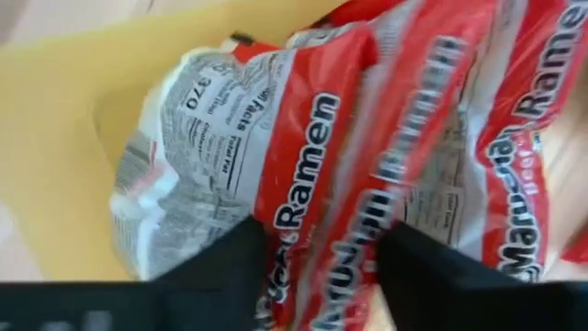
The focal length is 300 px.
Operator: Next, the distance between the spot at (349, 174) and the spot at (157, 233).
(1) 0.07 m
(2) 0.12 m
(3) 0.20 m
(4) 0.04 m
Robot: 1
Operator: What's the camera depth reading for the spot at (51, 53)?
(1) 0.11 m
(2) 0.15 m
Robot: 2
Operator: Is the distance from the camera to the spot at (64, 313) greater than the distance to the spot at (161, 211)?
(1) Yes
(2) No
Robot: 2
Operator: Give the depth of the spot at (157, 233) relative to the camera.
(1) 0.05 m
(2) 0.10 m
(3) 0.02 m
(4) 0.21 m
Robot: 2
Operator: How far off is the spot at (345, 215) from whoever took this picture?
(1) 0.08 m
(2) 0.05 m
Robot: 1
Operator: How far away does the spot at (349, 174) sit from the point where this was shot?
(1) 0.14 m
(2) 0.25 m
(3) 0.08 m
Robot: 3
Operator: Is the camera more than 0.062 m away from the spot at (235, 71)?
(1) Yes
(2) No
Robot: 1
